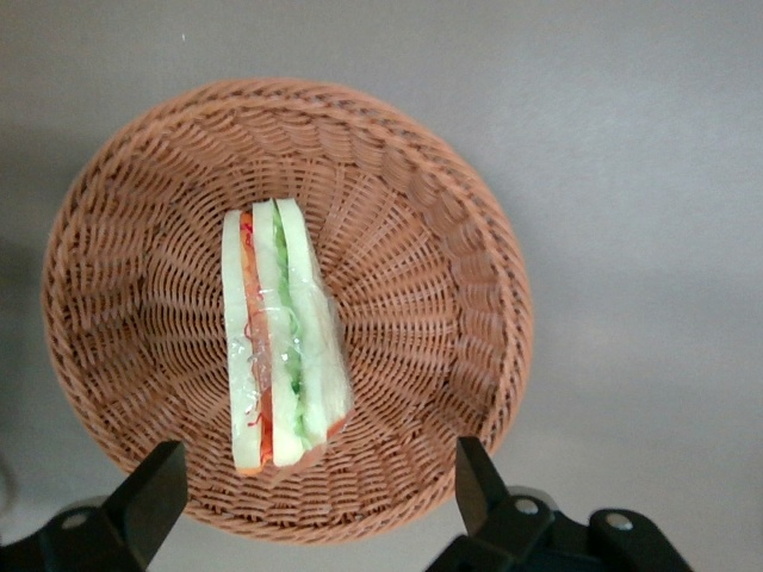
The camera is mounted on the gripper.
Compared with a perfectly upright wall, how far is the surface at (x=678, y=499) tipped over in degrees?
90

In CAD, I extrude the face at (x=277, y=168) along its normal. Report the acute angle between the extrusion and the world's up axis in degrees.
8

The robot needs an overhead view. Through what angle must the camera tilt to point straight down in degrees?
15

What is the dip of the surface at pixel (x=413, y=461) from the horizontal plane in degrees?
60

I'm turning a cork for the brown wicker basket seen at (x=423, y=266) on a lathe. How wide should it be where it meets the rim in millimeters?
271

